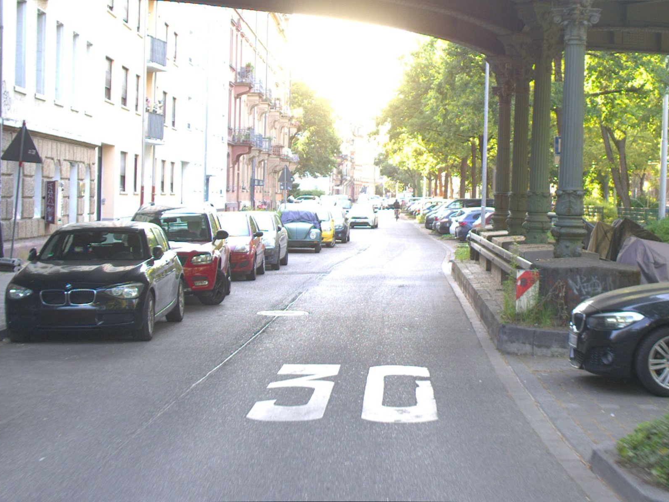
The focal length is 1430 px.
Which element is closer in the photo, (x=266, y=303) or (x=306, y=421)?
(x=306, y=421)

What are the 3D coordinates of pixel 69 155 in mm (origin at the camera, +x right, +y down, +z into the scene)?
(-6557, -2341, 35352)

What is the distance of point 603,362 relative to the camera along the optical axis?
1267 cm

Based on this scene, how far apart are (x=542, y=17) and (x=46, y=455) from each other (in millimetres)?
14316

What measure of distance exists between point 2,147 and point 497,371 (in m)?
16.0

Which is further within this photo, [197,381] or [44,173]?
[44,173]

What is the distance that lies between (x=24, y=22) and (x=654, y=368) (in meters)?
21.0

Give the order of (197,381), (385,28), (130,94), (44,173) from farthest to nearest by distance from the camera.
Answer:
(130,94) > (44,173) > (385,28) > (197,381)

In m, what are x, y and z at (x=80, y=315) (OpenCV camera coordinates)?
(-2.98, 0.75, 16.77)

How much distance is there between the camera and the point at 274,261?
3299 cm

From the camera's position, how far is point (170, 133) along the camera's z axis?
2068 inches

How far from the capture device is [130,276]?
1718cm

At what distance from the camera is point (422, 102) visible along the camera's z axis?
78.5m

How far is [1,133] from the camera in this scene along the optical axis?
2791 centimetres

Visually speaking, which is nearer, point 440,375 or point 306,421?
point 306,421

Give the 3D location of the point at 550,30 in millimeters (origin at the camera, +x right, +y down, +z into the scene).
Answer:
(3328, -3367, 22070)

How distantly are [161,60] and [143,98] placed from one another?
3571mm

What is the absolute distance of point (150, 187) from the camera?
1989 inches

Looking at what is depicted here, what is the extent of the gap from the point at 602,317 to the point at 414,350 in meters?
4.03

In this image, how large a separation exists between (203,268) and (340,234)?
29.8m

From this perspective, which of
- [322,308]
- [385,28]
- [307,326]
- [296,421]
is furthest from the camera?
[385,28]

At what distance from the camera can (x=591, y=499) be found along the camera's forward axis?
26.5ft

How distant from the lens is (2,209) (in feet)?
92.1
